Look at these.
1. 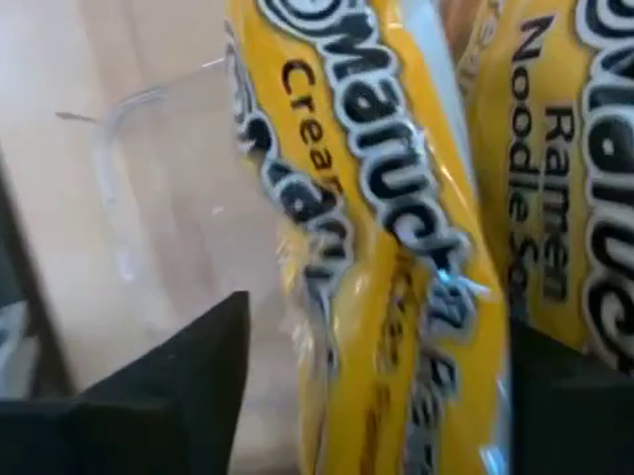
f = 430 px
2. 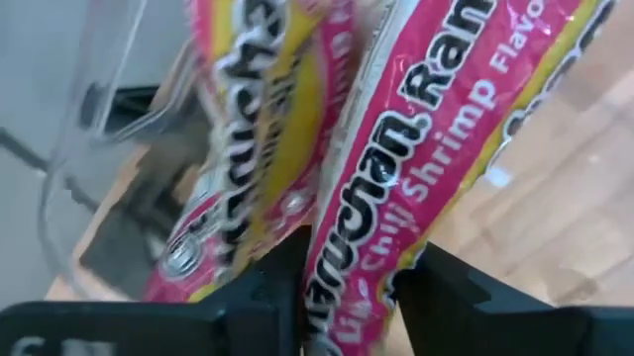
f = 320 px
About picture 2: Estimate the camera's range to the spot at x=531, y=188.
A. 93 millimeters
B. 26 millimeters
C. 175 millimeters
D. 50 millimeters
C. 175 millimeters

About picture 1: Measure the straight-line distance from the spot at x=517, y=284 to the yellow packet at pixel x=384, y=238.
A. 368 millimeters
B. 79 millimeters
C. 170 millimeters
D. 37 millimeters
D. 37 millimeters

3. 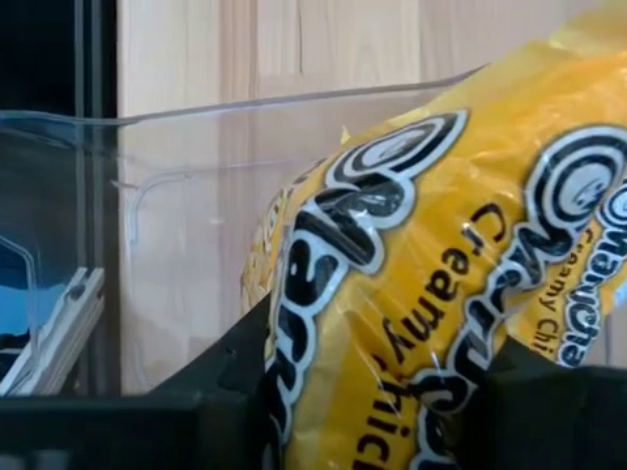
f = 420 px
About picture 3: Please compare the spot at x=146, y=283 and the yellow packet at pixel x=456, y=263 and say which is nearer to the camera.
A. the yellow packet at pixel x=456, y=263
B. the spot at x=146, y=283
A. the yellow packet at pixel x=456, y=263

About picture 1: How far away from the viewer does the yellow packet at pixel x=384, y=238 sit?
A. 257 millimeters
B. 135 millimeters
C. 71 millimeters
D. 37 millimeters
C. 71 millimeters

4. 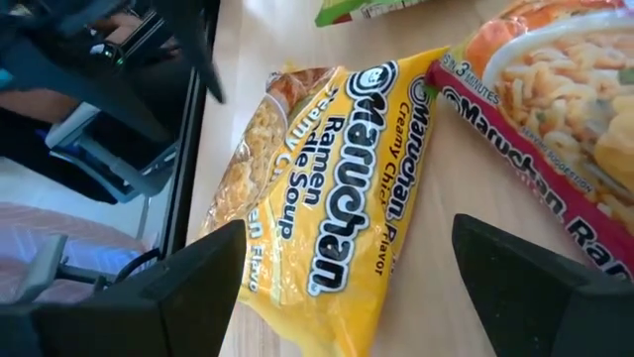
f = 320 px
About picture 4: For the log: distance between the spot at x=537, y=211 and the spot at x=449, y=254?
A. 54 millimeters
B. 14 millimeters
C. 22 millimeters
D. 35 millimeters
D. 35 millimeters

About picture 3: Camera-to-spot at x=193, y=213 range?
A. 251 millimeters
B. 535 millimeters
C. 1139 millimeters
A. 251 millimeters

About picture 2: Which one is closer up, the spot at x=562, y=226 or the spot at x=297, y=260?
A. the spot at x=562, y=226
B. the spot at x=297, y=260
B. the spot at x=297, y=260

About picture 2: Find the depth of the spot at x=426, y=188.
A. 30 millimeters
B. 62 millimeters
B. 62 millimeters

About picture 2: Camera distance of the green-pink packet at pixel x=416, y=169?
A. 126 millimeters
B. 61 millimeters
B. 61 millimeters

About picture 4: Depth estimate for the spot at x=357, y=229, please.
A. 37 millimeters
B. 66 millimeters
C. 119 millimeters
C. 119 millimeters

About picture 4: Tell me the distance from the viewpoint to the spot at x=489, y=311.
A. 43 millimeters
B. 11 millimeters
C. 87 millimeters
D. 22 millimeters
C. 87 millimeters

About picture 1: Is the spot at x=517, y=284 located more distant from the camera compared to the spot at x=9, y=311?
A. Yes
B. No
B. No

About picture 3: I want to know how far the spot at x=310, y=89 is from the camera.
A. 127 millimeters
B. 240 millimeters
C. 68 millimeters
B. 240 millimeters

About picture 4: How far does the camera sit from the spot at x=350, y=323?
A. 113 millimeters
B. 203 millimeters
A. 113 millimeters

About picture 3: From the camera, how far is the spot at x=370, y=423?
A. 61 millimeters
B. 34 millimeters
A. 61 millimeters

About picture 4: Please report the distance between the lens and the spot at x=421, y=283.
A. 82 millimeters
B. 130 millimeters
B. 130 millimeters

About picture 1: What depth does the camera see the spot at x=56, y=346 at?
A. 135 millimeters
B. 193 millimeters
B. 193 millimeters

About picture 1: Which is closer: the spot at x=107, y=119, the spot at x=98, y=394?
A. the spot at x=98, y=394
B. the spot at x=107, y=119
A. the spot at x=98, y=394

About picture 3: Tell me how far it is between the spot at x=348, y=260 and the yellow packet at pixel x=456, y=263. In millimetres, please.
15 millimeters

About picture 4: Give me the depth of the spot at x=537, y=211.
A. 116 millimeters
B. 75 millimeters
A. 116 millimeters

